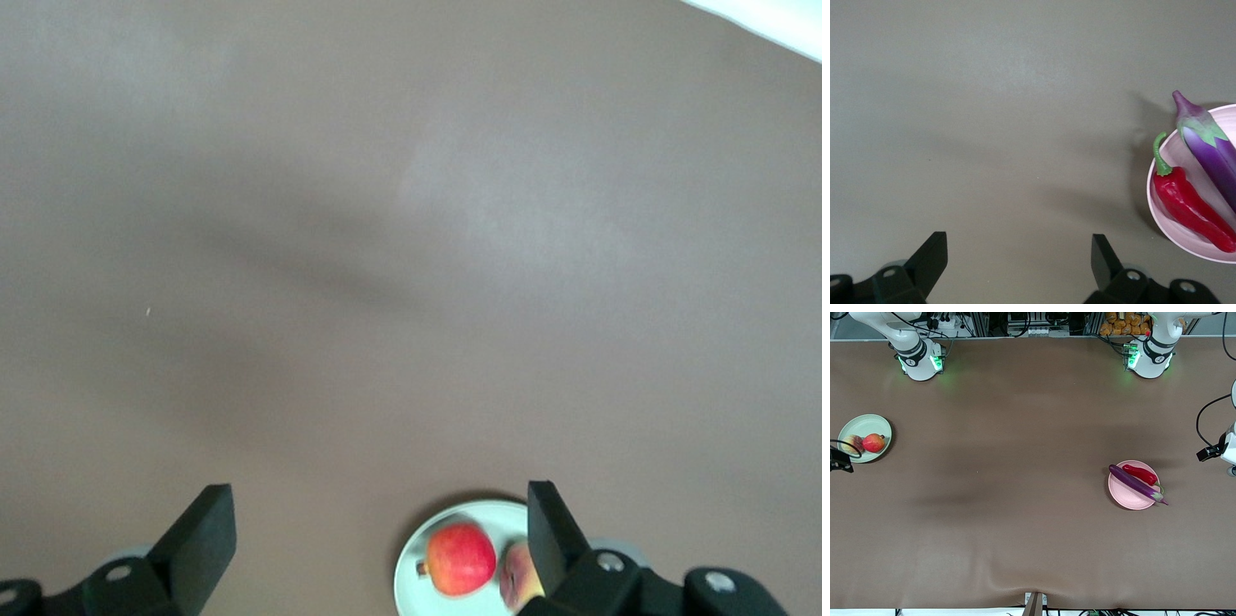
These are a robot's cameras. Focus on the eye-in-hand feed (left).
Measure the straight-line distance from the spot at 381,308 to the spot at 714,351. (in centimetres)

About 35.9 cm.

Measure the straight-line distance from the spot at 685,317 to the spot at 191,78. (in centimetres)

About 56.6 cm.

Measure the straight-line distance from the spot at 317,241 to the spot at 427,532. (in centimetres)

About 35.6 cm.

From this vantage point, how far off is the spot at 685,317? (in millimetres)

About 520 mm.

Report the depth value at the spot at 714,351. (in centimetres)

About 52.6 cm.

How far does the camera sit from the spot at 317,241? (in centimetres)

About 52.4 cm.

